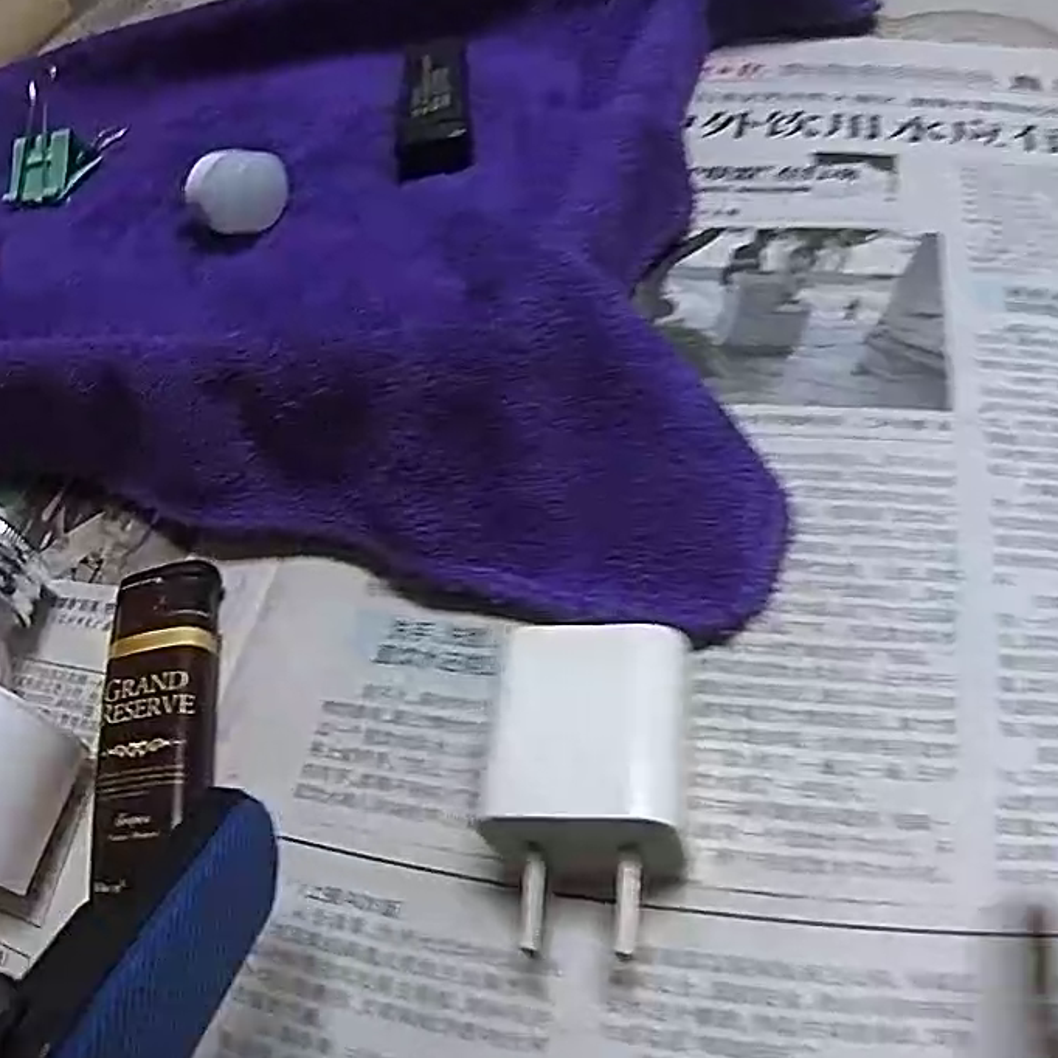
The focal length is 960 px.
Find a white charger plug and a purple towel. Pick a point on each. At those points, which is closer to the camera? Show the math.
White charger plug: at (590, 720), depth ≈ 12.2 cm
Purple towel: at (425, 377), depth ≈ 15.0 cm
Compare the depths: 12.2 < 15.0
Closer: white charger plug
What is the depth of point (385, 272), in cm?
22.0
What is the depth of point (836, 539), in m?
0.165
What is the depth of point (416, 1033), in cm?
12.1
